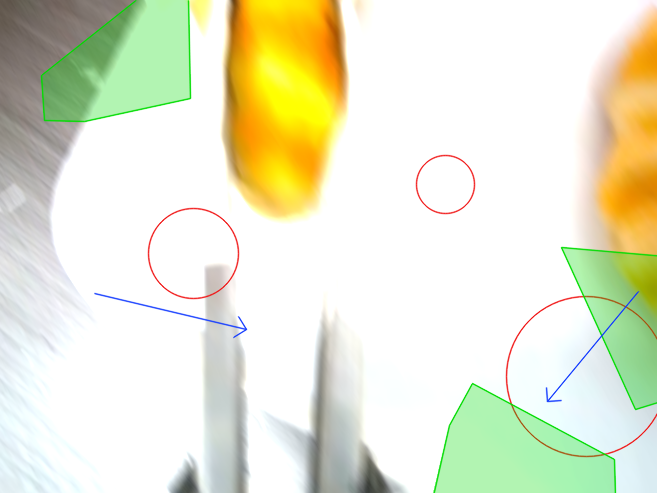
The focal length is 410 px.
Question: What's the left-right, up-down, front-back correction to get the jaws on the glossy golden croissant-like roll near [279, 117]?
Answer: 1 mm to the right, 68 mm up and 43 mm forward

